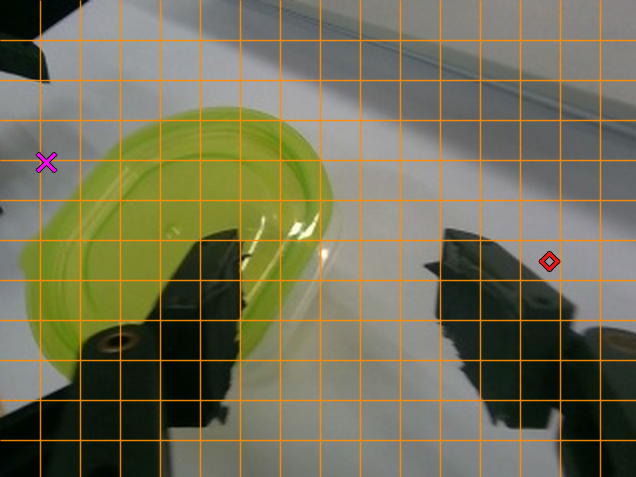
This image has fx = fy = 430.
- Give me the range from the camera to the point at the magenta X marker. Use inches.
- around 11.2 inches
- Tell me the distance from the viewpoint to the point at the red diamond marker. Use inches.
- around 6.4 inches
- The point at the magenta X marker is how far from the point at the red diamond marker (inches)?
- around 11.8 inches
